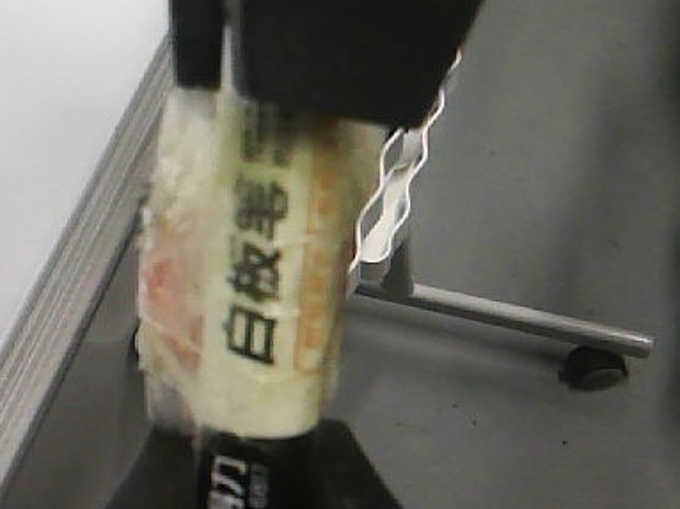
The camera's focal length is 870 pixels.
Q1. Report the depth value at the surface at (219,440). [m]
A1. 0.098 meters.

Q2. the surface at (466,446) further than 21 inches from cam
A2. Yes.

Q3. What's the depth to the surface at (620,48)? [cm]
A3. 144.6 centimeters.

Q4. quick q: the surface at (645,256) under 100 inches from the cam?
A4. Yes.

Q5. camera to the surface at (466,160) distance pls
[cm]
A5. 136.0 centimeters.

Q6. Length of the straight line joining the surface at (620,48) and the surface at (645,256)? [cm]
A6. 37.7 centimeters.

